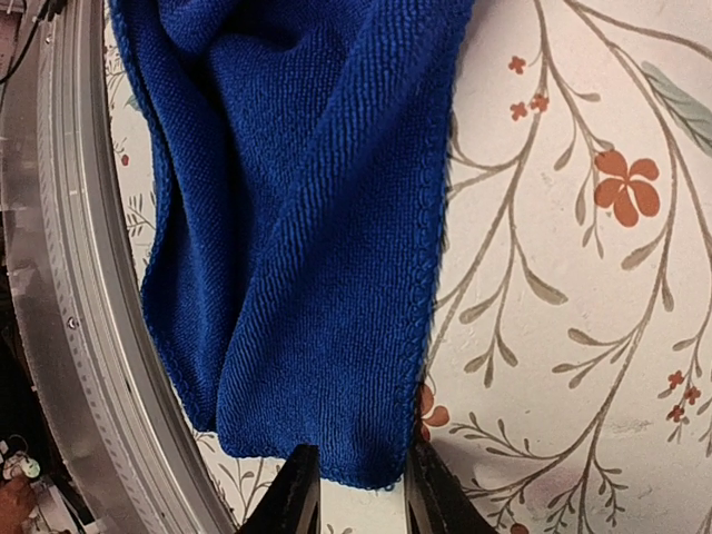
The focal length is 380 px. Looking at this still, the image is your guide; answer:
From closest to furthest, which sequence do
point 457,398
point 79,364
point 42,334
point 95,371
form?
point 457,398, point 95,371, point 79,364, point 42,334

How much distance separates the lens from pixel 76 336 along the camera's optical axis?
0.764 feet

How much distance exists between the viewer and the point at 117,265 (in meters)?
0.188

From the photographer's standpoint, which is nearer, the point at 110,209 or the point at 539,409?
the point at 539,409

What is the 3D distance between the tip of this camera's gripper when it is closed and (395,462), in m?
0.010

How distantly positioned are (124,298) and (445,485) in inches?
7.68

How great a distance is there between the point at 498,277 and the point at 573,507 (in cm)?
6.5

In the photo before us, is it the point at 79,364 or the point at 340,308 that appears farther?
the point at 79,364

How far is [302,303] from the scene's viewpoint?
0.327ft

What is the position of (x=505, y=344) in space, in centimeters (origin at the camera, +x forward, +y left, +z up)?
(7.9, -3.3, -1.8)

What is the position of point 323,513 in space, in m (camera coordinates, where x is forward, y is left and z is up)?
(0.118, 0.013, -0.091)

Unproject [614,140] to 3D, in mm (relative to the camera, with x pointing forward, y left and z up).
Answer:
(61, -51, 25)

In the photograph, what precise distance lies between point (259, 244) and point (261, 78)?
46mm

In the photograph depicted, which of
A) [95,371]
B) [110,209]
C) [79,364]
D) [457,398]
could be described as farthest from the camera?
[79,364]

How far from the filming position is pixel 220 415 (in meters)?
0.118

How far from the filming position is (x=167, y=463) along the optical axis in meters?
0.182

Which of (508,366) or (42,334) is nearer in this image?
(508,366)

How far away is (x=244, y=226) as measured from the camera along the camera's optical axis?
0.108 metres

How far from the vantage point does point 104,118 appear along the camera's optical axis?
18.0 centimetres

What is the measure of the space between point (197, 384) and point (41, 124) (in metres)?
0.322

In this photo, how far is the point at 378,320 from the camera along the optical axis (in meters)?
0.092

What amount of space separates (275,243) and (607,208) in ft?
0.252

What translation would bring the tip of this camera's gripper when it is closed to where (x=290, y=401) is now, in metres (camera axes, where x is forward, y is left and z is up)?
(0.016, 0.022, 0.011)

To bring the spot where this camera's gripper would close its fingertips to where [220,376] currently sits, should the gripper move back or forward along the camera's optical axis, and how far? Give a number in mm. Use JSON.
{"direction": "forward", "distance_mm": 22}

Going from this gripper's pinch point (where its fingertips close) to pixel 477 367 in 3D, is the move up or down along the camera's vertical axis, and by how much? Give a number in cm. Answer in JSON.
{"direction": "up", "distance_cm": 2.8}

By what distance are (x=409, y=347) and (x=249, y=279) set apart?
52 mm

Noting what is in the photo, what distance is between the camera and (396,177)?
8.4cm
